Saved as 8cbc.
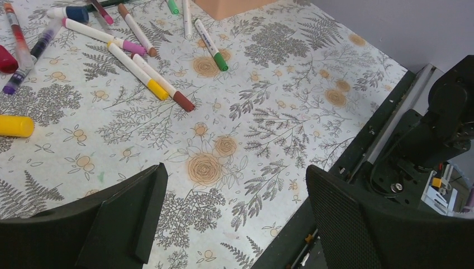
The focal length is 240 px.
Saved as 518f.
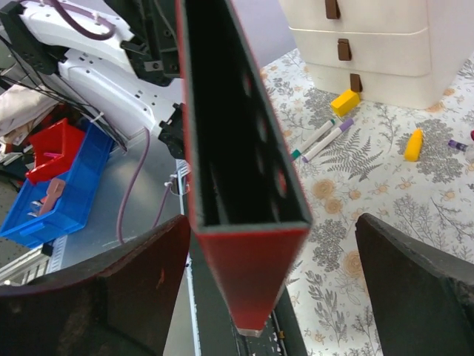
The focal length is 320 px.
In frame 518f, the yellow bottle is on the right.
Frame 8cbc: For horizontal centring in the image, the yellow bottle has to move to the right.
